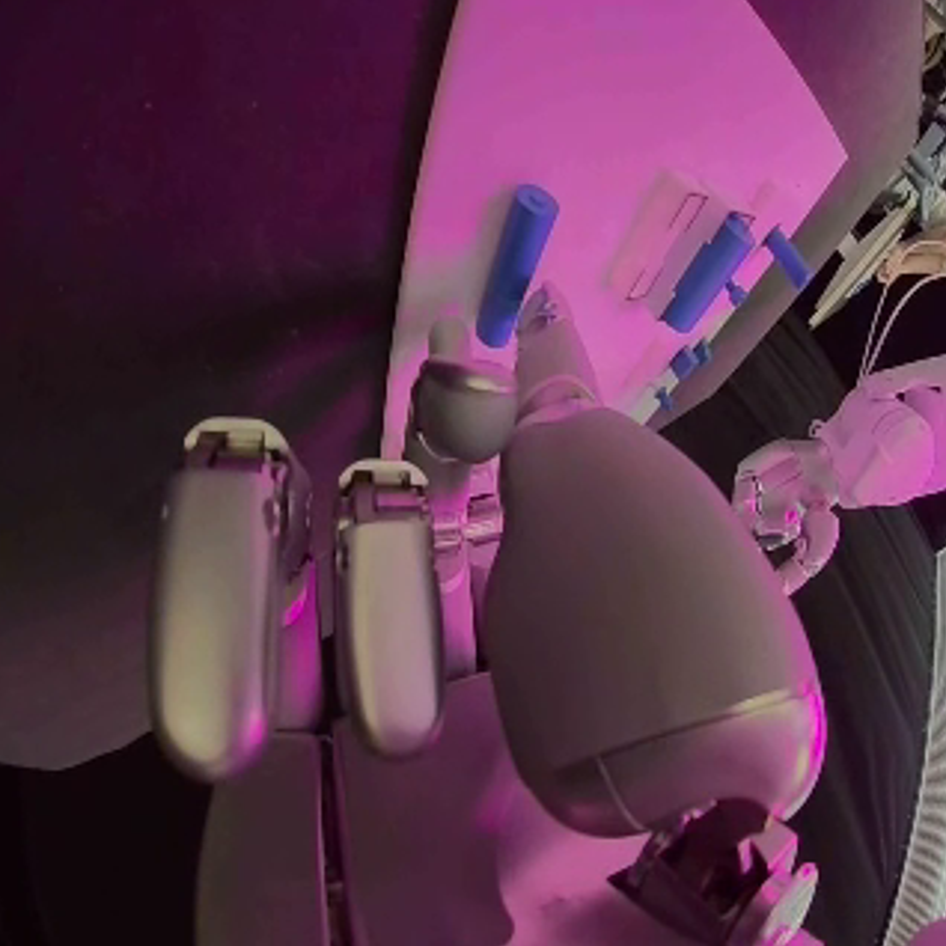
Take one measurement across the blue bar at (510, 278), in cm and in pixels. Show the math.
Physical size: about 4.8 cm
Edge pixels: (489, 342), (540, 190)
Size in the image = sqrt((540 - 489)^2 + (342 - 190)^2) = 160 px
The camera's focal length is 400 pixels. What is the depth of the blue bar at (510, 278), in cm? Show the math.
Depth = focal length * physical size / size in the image = 400 * 4.8 / 160 = 12.0 cm
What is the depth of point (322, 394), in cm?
13.5
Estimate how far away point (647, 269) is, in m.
0.183
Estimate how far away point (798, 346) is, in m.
1.922
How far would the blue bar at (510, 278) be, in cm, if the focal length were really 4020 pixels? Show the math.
Depth = focal length * physical size / size in the image = 4020 * 4.8 / 160 = 120.6 cm
